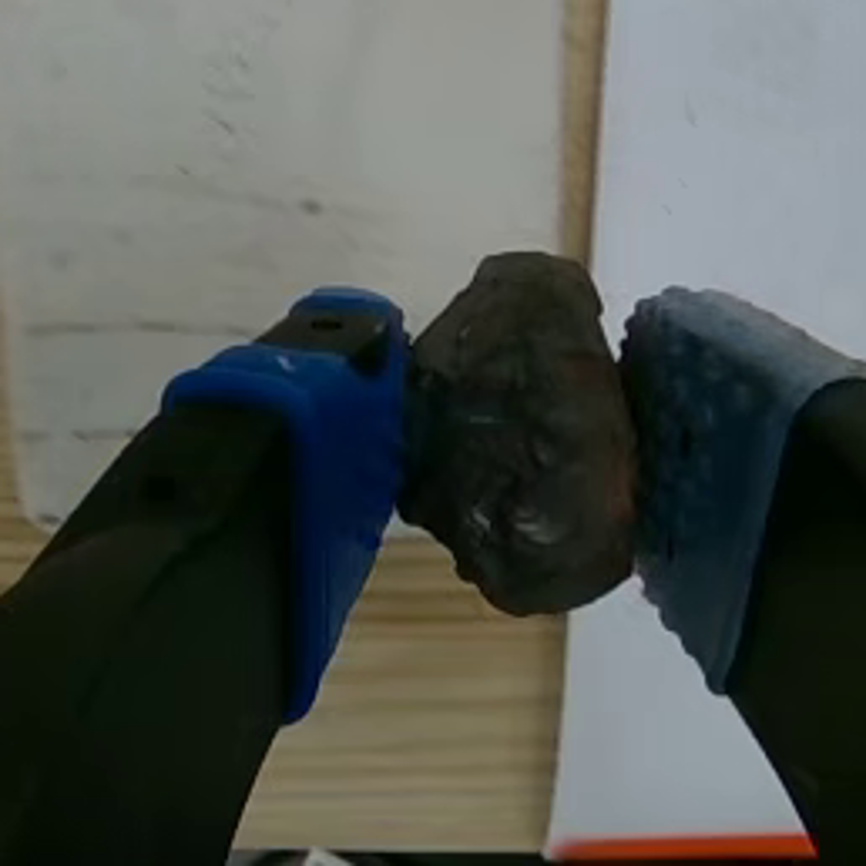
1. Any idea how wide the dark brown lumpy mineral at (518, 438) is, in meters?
0.022 m
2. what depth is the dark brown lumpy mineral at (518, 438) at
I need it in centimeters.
12.7 cm
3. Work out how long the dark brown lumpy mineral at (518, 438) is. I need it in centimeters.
3.6 cm
